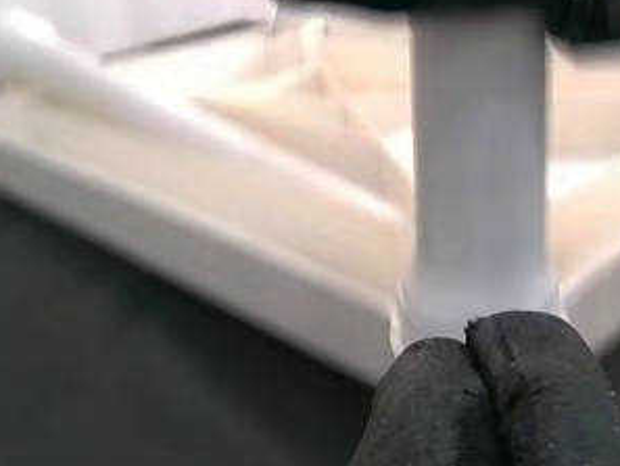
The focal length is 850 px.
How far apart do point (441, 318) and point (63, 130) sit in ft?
0.995

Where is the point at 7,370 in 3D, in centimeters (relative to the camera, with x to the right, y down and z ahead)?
(-11.0, 5.1, 32.7)

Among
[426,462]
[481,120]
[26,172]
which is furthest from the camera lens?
[26,172]

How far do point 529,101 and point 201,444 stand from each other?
5.73 inches

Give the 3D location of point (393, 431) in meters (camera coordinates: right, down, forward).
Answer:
(0.007, 0.017, 0.072)

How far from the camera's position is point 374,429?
0.246 ft

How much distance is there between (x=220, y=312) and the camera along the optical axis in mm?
349

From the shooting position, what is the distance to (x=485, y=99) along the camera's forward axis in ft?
0.666

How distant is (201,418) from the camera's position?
282 millimetres

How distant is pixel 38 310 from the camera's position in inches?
14.58

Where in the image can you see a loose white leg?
(86, 61)

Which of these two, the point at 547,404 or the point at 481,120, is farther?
the point at 481,120

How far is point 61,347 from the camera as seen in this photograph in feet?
1.112

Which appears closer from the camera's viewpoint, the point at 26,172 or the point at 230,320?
the point at 230,320

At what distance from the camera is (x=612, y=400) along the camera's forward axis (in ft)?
0.245

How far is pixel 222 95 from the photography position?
0.561 meters

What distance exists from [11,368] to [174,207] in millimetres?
87

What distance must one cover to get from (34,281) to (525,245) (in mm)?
249
